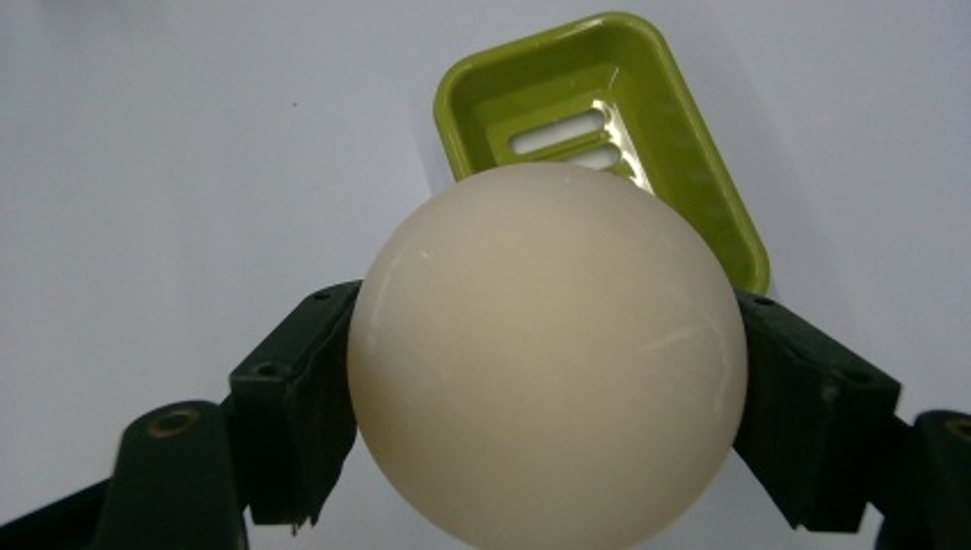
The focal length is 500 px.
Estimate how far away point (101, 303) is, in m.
0.220
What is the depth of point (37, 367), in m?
0.216
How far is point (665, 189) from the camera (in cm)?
19.8
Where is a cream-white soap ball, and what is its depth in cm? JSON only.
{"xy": [548, 342], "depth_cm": 7.1}
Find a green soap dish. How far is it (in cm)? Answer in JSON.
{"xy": [571, 97], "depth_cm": 21.4}
